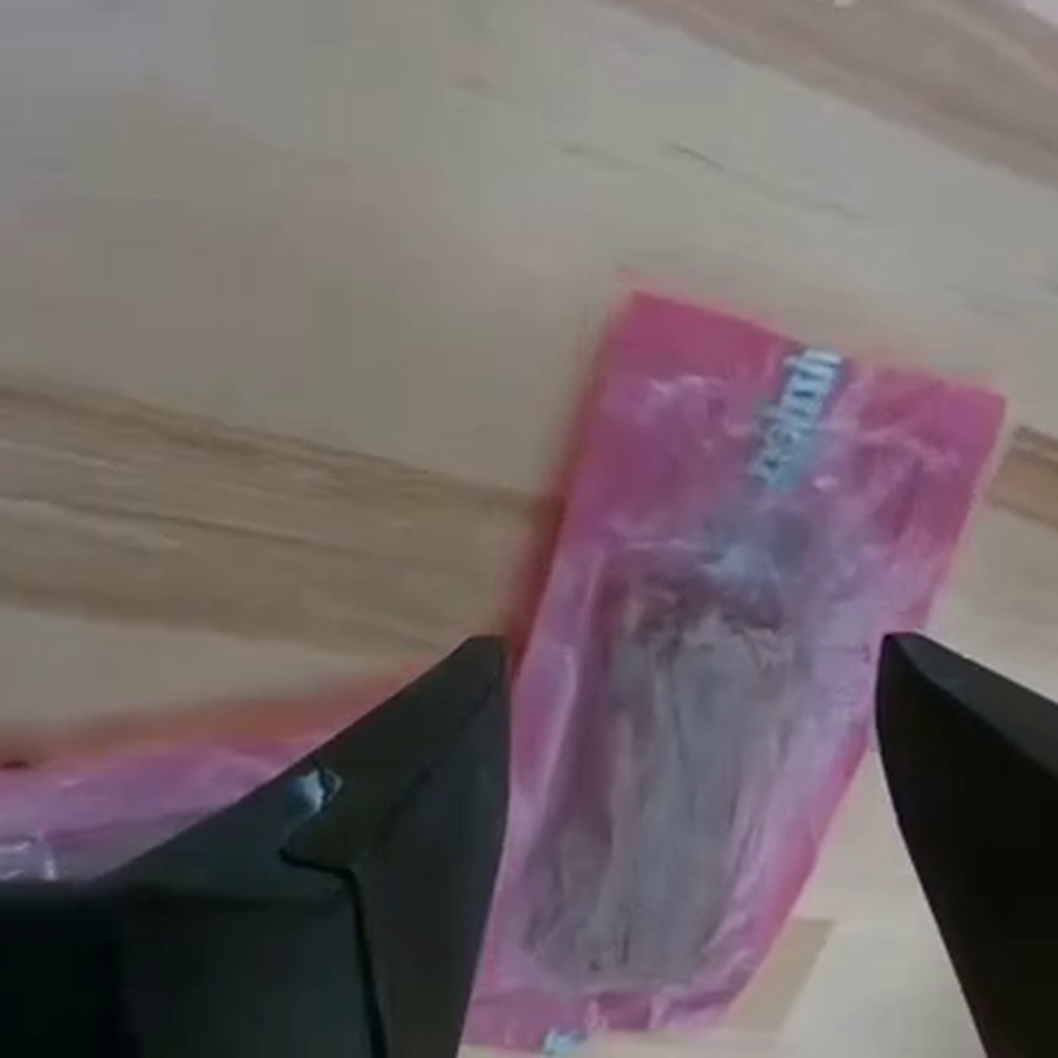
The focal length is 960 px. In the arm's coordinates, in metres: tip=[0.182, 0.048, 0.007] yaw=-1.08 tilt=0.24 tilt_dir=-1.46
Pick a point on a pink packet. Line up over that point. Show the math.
Pink packet: pixel (721, 706)
Going straight down, the gripper lands at: (675, 596)
Offset right in the image ≈ 0.007 m
Offset up in the image ≈ -0.019 m
Image right, in the arm's axes = (cos(yaw), sin(yaw)) = (cos(-1.08), sin(-1.08)) = (0.471, -0.882)
Image up, in the arm's axes = (-sin(yaw), cos(yaw)) = (0.882, 0.471)
Move = offset right * image right + offset up * image up = 0.007 * (0.471, -0.882) + (-0.019) * (0.882, 0.471) = (-0.013, -0.015) m
New position = tip + move = (0.182, 0.048) + (-0.013, -0.015) = (0.169, 0.033) m
Length of the move = sqrt((-0.013)^2 + (-0.015)^2) = 0.01985 m
Lined up before the move (within 0.02 m)? 0.01985 < 0.02, so yes
